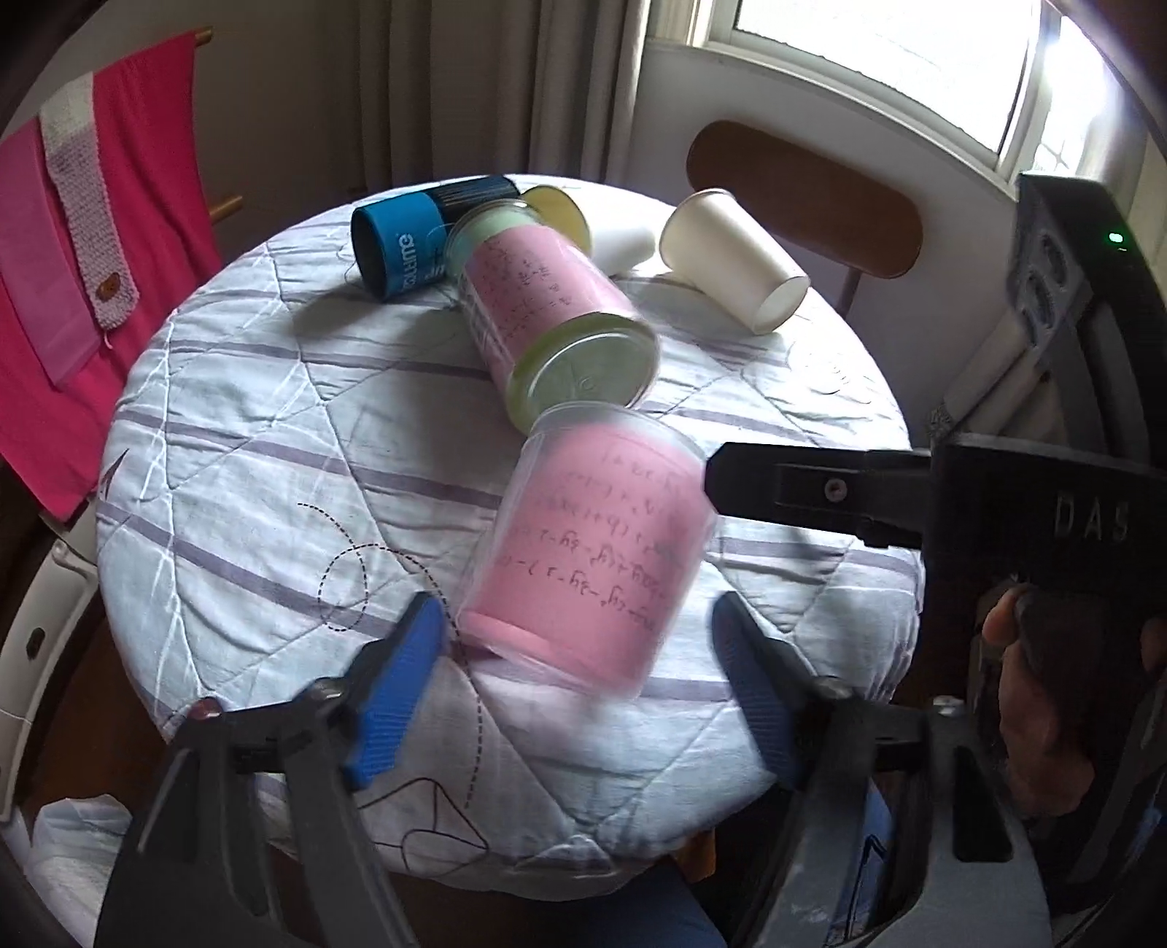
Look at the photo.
Query: Suppose one were moved onto the camera's line of sight to the other, both keeping their distances. Which of the short pink cup at (x=581, y=577) or the white paper cup at (x=711, y=241) would be blocked?
Result: The white paper cup
Query: Would the short pink cup at (x=581, y=577) need a longer hook than the white paper cup at (x=711, y=241) to pull it in to the camera?
Result: No
Query: A curtain is raised over the photo from its bottom edge. Which of the short pink cup at (x=581, y=577) or the white paper cup at (x=711, y=241) gets covered first?
Result: The short pink cup
